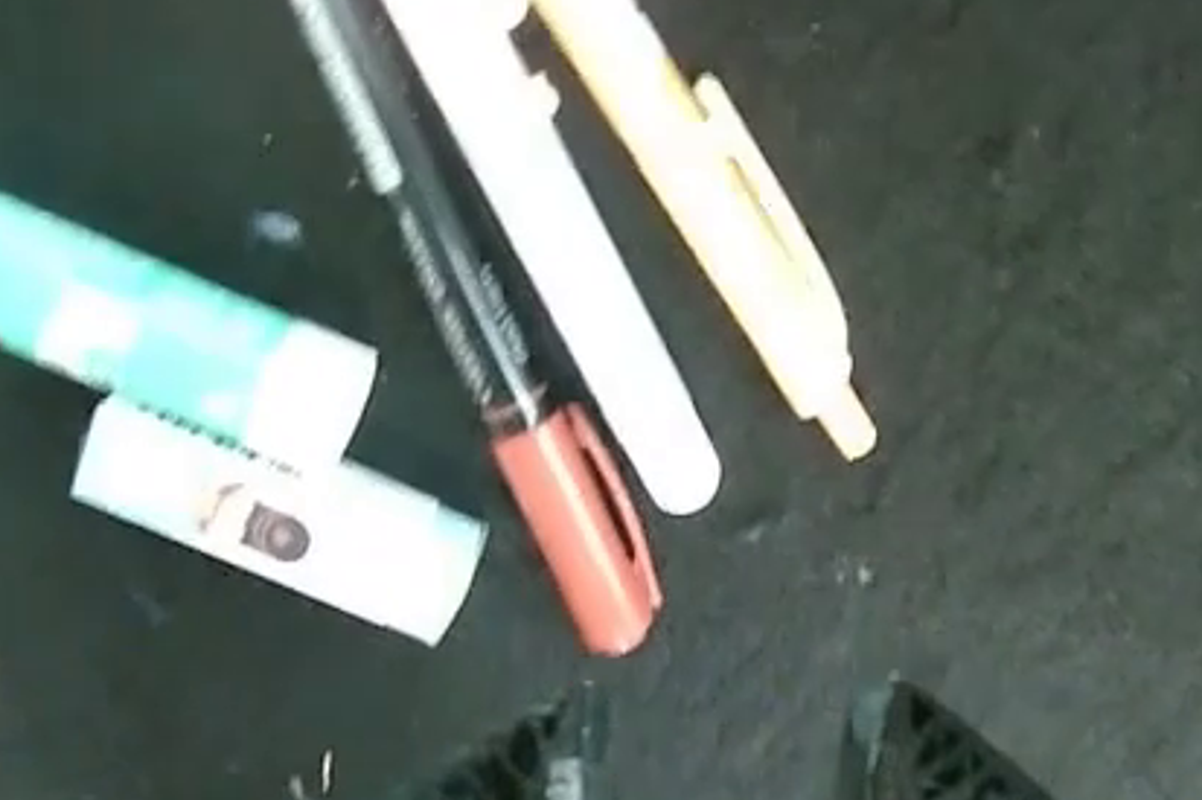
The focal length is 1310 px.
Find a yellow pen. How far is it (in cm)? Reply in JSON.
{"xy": [667, 167], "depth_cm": 19.1}
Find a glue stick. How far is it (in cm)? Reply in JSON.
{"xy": [59, 292], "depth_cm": 18.7}
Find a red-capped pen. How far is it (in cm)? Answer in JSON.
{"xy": [449, 280], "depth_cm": 19.6}
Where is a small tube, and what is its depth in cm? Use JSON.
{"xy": [275, 522], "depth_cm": 20.3}
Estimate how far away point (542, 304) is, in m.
0.203
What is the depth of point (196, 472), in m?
0.200
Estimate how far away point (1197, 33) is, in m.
0.196
